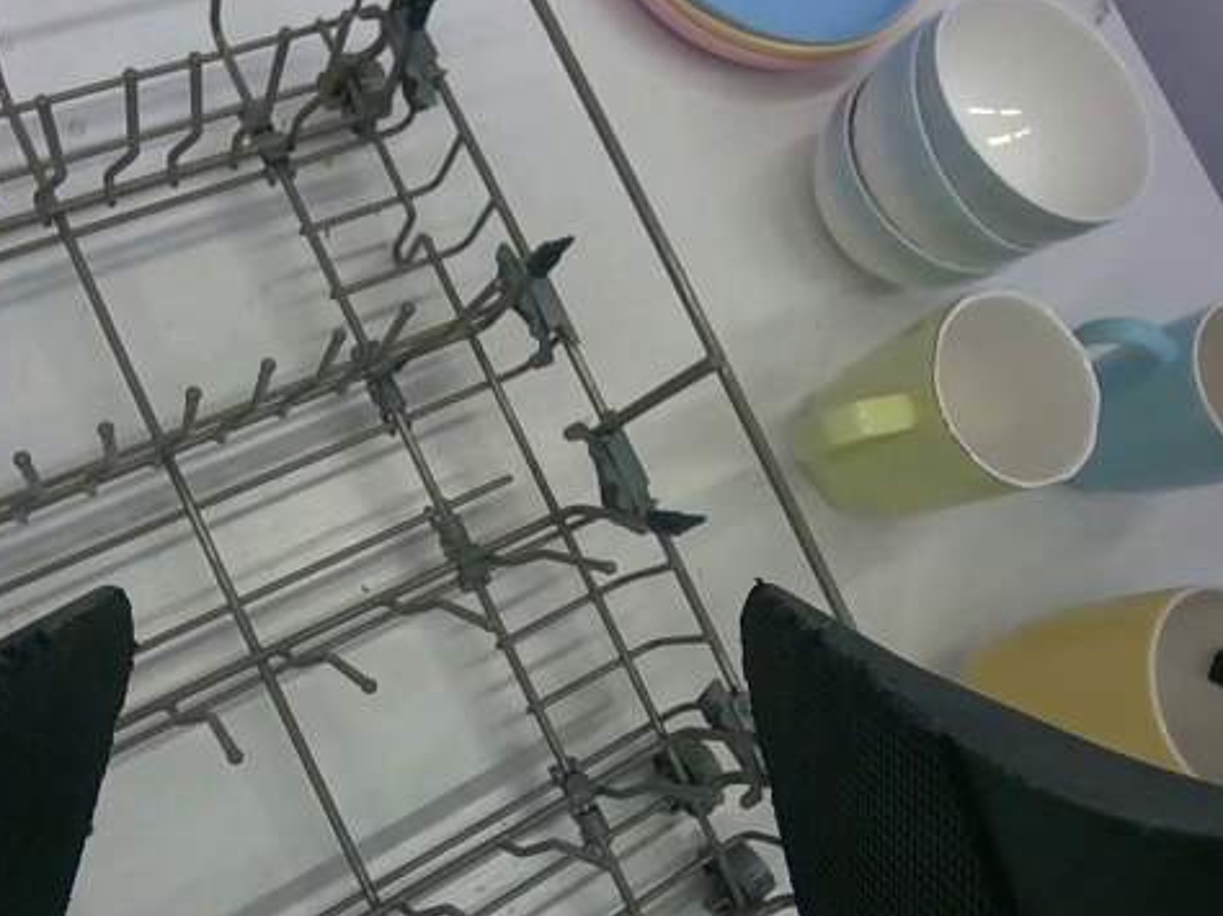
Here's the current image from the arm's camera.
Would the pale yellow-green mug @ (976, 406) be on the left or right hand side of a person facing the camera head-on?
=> left
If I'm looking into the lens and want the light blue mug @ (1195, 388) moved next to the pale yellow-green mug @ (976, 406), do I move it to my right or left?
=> right
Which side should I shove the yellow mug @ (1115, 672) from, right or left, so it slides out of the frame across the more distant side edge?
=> right
